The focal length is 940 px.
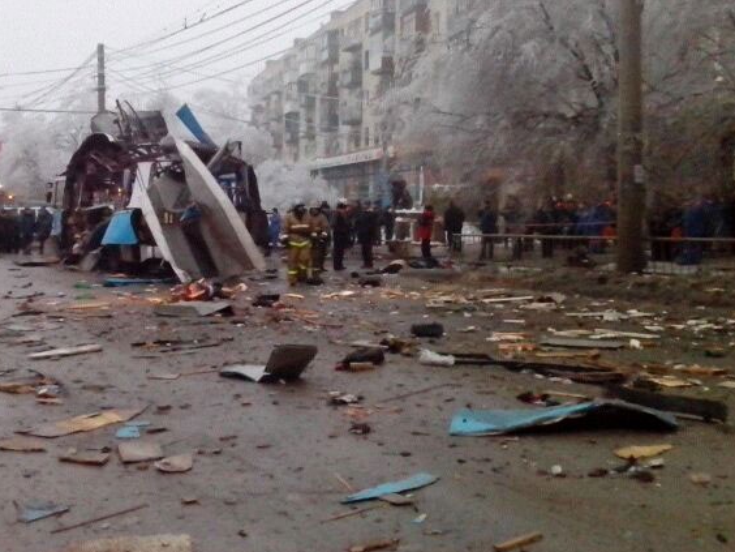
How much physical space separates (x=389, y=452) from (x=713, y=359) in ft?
18.2

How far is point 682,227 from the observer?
2089 centimetres

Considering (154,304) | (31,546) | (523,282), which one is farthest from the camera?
(523,282)

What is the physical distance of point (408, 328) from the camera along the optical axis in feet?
44.2

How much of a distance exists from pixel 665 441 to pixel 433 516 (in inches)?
92.3

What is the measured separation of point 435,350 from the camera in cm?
1124

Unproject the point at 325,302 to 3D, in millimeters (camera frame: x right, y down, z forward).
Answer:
(-766, 464, 16927)

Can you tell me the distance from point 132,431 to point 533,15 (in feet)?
60.4

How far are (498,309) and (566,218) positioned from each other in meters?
8.40

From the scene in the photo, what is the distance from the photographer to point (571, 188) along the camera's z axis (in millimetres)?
25321

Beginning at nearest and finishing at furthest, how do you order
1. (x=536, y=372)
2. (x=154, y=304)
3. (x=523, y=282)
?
(x=536, y=372) < (x=154, y=304) < (x=523, y=282)

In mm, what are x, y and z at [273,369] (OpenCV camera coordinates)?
(-915, 904, 9103)

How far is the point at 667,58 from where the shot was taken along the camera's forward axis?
20.7 meters

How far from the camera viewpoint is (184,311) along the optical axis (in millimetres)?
15257

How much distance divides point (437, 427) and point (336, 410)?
1.01 m

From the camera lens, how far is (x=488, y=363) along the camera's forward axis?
402 inches

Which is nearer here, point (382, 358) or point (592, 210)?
point (382, 358)

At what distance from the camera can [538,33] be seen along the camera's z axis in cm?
2286

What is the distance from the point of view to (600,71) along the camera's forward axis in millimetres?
22688

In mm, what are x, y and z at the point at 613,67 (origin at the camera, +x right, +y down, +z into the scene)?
(5808, -4953, 22547)

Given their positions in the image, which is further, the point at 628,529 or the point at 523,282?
the point at 523,282

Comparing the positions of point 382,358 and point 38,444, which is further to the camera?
point 382,358

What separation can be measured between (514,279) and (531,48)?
5.91 m
